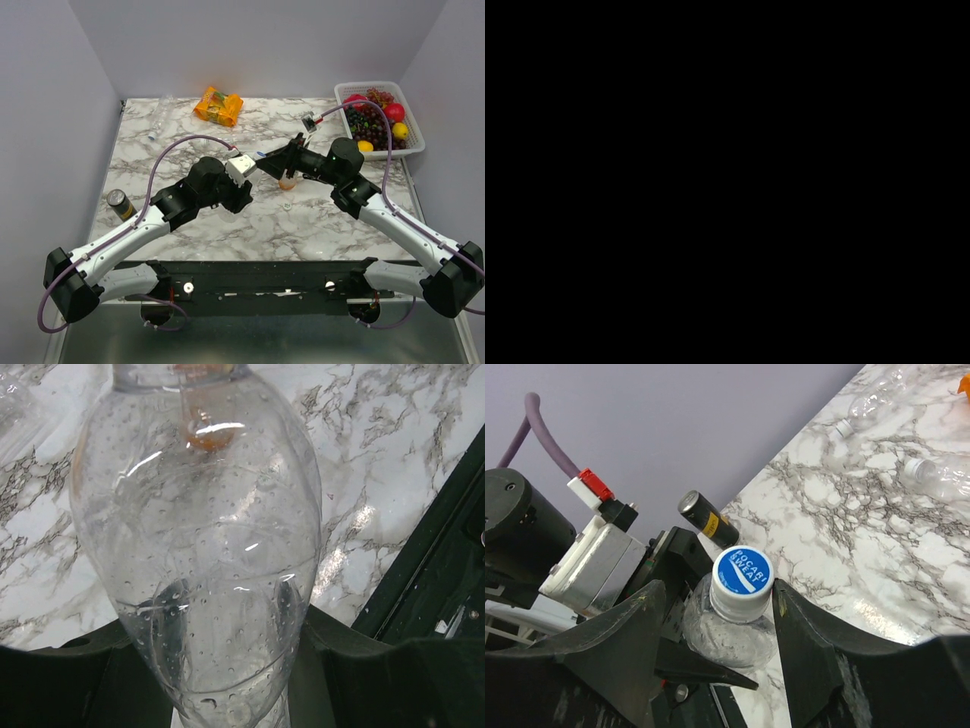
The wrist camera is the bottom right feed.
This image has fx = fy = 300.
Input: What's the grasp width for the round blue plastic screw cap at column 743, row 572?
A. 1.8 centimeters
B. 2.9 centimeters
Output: B
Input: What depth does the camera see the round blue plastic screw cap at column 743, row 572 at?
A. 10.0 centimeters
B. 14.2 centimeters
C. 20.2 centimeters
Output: B
